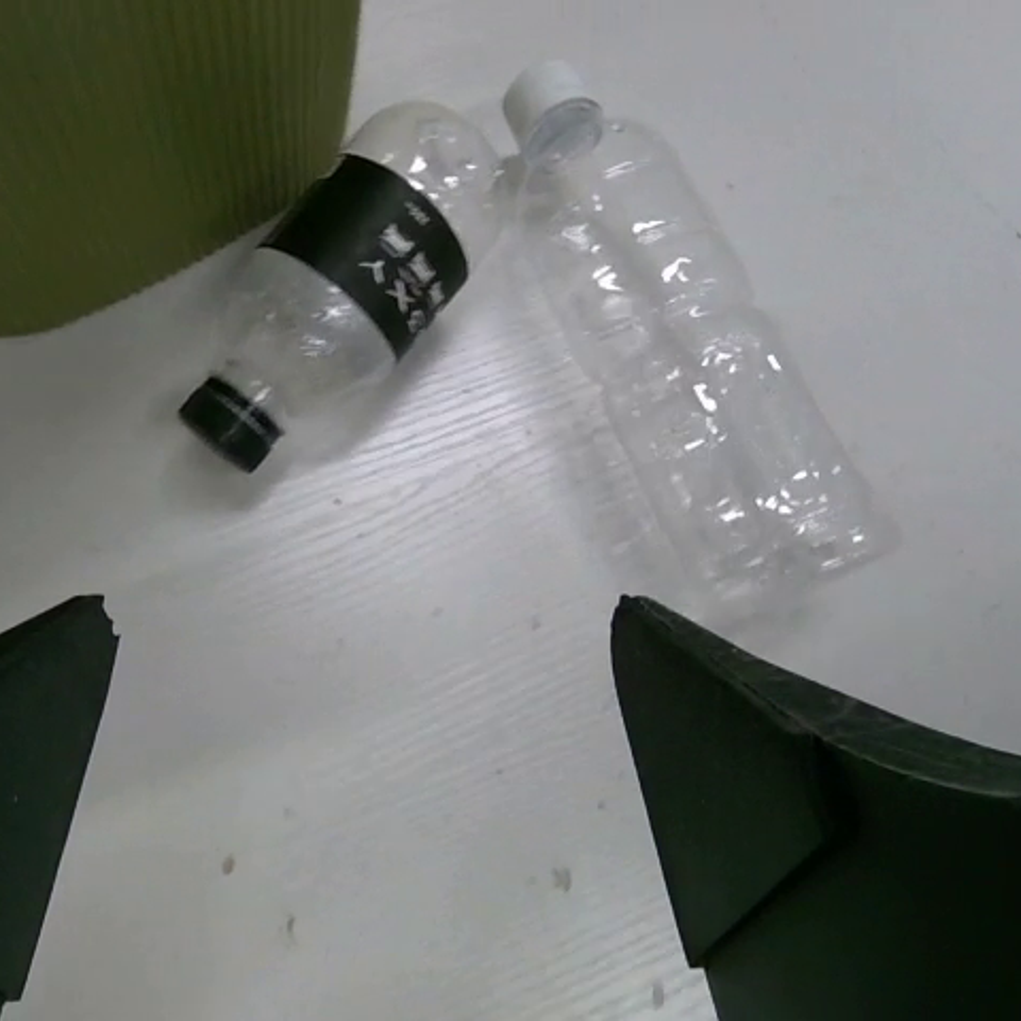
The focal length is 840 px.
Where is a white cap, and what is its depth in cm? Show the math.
Pixel: (547, 84)
Edge pixels: (506, 121), (574, 71)
Apparent span = sqrt((574 - 506)^2 + (121 - 71)^2) = 84 px
Actual span ≈ 2.9 cm
Depth = focal length * actual span / apparent span = 840 * 2.9 / 84 = 29.0 cm
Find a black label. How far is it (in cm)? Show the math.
Pixel: (364, 228)
Edge pixels: (308, 191), (446, 305)
Apparent span = sqrt((446 - 308)^2 + (305 - 191)^2) = 179 px
Actual span ≈ 5.7 cm
Depth = focal length * actual span / apparent span = 840 * 5.7 / 179 = 26.7 cm
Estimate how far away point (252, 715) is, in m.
0.276
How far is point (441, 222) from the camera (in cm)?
26.0
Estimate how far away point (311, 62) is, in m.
0.266
